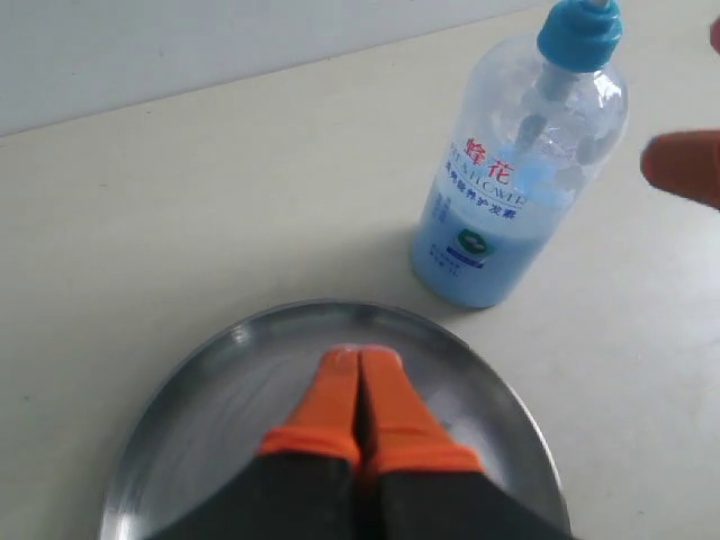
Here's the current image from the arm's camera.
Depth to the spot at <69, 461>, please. 32.2 centimetres, roughly.
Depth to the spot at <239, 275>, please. 40.5 centimetres, roughly.
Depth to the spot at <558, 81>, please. 27.2 centimetres, roughly.
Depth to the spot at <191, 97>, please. 50.2 centimetres, roughly.
